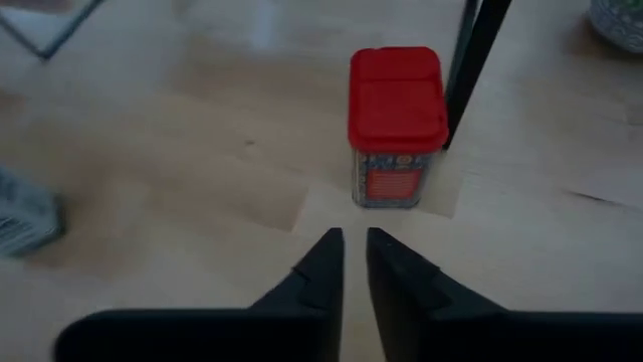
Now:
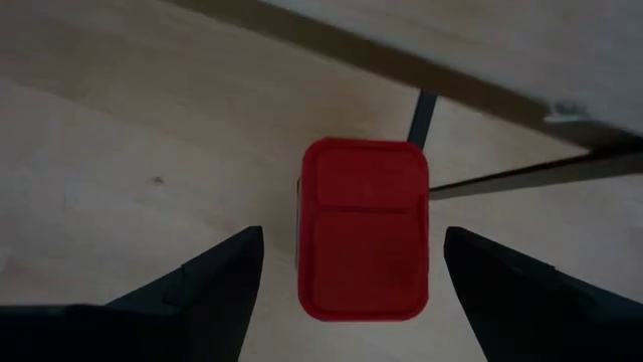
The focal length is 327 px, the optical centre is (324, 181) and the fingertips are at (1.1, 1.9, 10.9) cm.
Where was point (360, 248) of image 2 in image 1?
[391, 100]
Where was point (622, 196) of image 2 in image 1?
out of view
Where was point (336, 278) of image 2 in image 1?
[374, 117]
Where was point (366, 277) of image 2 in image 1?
[397, 116]
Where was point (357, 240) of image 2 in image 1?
[389, 96]
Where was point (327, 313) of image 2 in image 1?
[369, 139]
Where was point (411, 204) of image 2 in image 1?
[428, 75]
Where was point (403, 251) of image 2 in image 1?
[424, 101]
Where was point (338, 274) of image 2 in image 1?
[376, 115]
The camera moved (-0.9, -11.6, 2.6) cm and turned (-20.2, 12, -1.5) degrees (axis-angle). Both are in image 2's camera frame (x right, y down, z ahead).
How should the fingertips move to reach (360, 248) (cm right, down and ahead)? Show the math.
Match in image 1: (391, 100)
Lens distortion: small
With the camera's turn undone = (391, 100) rotated by (20.2, -12, 1.5) degrees = (330, -36)
Parallax in y = -36 - 248 = -284 px
Pixels from centre = -36 - 181 = -217 px
Depth = (focal length × move down - pixels from centre × move ahead) / parallax = (327 × (-11.6) - (-217) × 2.6) / (-284) = (-3793.2 - (-564.2)) / (-284) = -3229 / (-284) = 11.4 cm
Right of the camera = (x - centre x) × depth / focal length = (360 - 324) × 11.4 / 327 = 1.3 cm
Down from the camera = (y - centre y) × depth / focal length = (248 - 181) × 11.4 / 327 = 2.3 cm
Offset = (right, down, depth) - fingertips = (1.3, 2.3, 11.4) - (1.1, 1.9, 10.9) = (0.2, 0.4, 0.5) cm
Would the fingertips close on that exact spot? yes
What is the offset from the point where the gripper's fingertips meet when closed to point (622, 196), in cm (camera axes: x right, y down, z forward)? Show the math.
Match in image 1: out of view, so can't triangulate
Estimated depth ≈ 21.7 cm
Right of the camera ≈ 20.0 cm
Down from the camera ≈ 1.0 cm
Offset = (right, down, depth) - fingertips = (20.0, 1.0, 21.7) - (1.1, 1.9, 10.9) = (18.9, -0.9, 10.8) cm
Would the fingertips close on that exact spot? no
